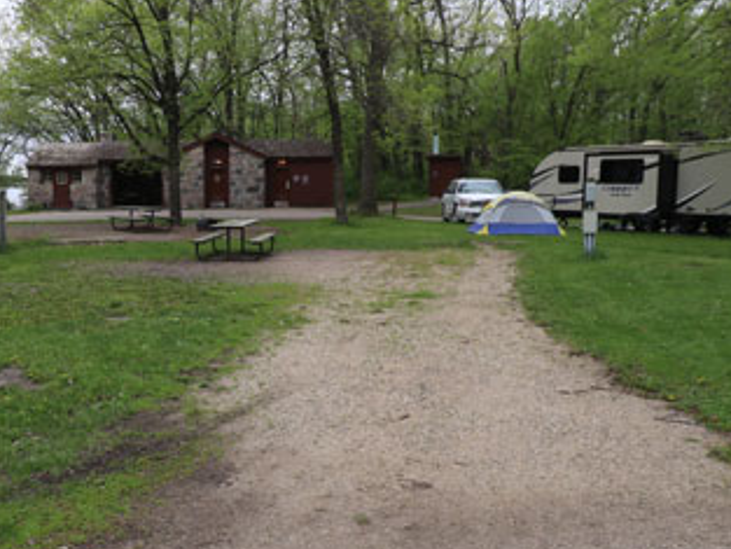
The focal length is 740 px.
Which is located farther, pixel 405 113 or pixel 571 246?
pixel 405 113

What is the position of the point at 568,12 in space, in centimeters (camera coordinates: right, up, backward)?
(1024, 1400, -4310)

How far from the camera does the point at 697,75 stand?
2294 cm

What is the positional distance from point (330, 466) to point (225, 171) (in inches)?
1438

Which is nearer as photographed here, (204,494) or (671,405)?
(204,494)

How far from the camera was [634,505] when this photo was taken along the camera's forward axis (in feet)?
15.6

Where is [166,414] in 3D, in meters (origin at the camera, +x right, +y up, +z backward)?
(-1.69, -1.19, -5.99)

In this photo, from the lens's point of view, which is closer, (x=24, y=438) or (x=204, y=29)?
(x=24, y=438)

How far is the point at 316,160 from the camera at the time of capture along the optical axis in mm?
41739

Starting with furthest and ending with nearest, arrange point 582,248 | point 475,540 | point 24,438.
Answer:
point 582,248, point 24,438, point 475,540

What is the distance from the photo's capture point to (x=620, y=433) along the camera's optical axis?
20.0 feet

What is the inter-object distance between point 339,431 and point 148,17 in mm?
20981

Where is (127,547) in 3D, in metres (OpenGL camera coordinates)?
(-1.29, -1.49, -3.79)

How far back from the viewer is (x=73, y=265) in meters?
14.3

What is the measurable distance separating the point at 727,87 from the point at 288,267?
16318mm

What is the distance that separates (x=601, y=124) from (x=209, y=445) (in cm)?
4525

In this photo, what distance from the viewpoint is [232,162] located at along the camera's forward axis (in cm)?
4019

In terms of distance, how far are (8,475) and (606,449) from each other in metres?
4.21

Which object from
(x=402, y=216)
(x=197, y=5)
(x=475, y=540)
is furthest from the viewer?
(x=402, y=216)

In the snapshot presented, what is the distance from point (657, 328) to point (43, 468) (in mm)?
7563

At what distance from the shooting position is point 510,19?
46.6 metres

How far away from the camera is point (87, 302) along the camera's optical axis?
10241 millimetres

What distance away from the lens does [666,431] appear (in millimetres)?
6231
